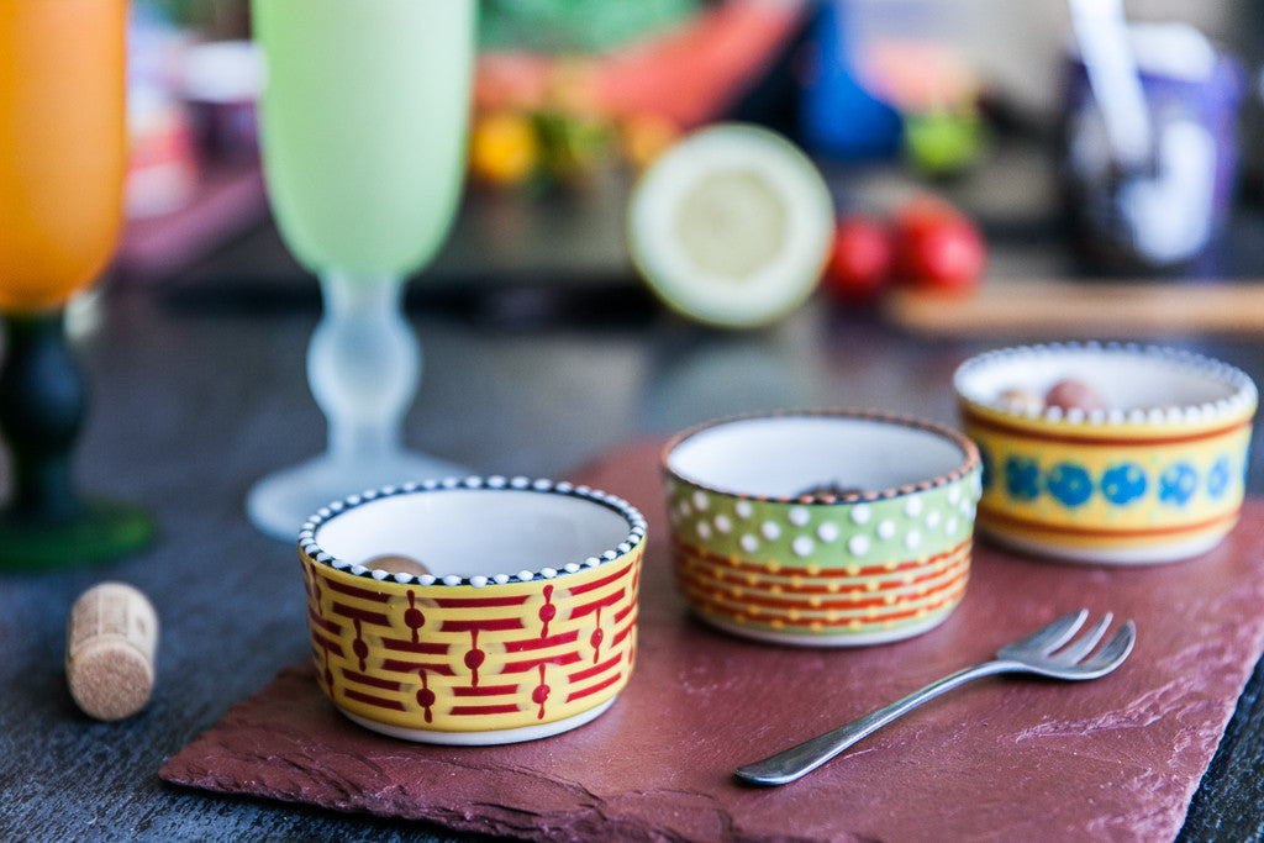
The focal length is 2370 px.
Q: check: width of the yellow bowl with blue flower at pixel (1107, 449) < 4 cm? Return a boolean.
A: False
Q: Does the green polka dot bowl at pixel (821, 525) fit in 6 cm of space side to side? Return a boolean.
A: False
Q: Width across the purple container at pixel (1175, 166), please. A rough figure will do.
A: 9 cm.
Q: To grasp the ceramic bowl at pixel (473, 606), what opening width is needed? A rough figure will do.
A: 8 cm.
Q: Say how far the stainless steel fork at pixel (1010, 659) is from the ceramic bowl at pixel (473, 606). A rough figure will do.
A: 15 cm.
Q: Let me know the depth of the ceramic bowl at pixel (473, 606). A rough figure will do.
A: 57 cm.
Q: From where the camera stands, is the green polka dot bowl at pixel (821, 525) or the purple container at pixel (1175, 166) closer?
A: The green polka dot bowl.
Q: Compute the real length of the purple container at pixel (1175, 166). A rough figure will do.
A: 12 cm.
